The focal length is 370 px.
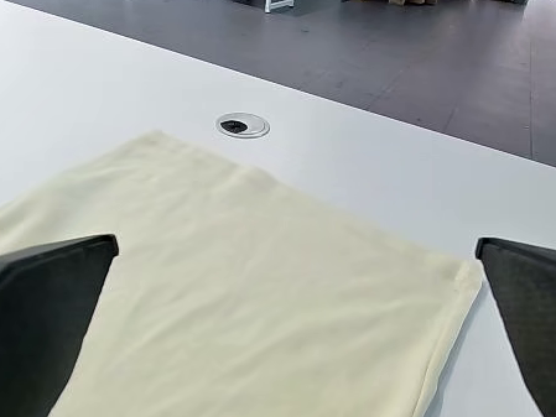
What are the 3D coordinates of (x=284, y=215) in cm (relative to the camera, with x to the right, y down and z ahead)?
(0.5, 0.6, 30.1)

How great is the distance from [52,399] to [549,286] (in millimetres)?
98

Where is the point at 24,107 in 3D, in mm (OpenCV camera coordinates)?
(-268, -107, 419)

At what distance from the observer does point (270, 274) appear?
9.89 inches

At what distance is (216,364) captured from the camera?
19.8cm

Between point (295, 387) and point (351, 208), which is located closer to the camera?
point (295, 387)

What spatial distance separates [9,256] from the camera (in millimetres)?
71

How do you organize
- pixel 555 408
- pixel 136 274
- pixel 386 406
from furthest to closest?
pixel 136 274 → pixel 386 406 → pixel 555 408

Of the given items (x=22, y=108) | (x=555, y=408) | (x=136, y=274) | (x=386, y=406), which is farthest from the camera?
(x=22, y=108)

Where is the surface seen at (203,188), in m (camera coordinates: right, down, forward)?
(-0.063, -0.017, 0.323)

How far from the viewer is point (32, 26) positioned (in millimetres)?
638

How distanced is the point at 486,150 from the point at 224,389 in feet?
1.267

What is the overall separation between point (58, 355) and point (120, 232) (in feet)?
0.684

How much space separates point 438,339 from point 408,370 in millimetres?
31

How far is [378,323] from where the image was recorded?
224mm

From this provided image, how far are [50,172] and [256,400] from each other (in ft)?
0.855

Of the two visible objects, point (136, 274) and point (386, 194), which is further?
point (386, 194)

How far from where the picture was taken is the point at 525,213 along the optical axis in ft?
1.089

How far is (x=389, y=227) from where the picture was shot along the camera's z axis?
0.301 meters

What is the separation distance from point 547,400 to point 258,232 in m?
0.227

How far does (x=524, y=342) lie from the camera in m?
0.077

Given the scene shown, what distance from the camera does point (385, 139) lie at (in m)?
0.425

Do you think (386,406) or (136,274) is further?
(136,274)
